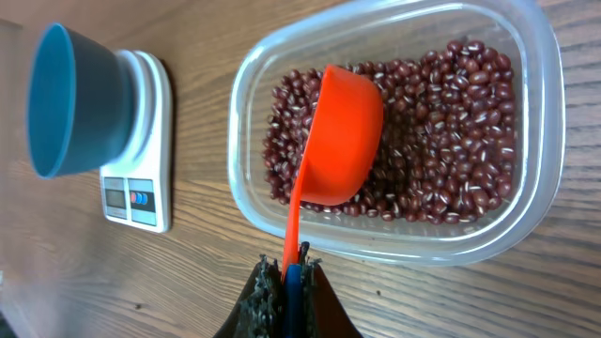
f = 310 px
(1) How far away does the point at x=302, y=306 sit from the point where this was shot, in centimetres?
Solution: 7.3 centimetres.
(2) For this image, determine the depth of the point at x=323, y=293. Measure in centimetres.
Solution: 7.2 centimetres.
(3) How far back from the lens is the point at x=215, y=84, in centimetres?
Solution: 32.0 centimetres.
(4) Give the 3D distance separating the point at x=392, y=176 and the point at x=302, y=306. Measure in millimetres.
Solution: 115 millimetres.
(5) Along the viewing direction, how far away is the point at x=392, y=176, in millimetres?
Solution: 172 millimetres.
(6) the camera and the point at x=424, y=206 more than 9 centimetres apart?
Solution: Yes.
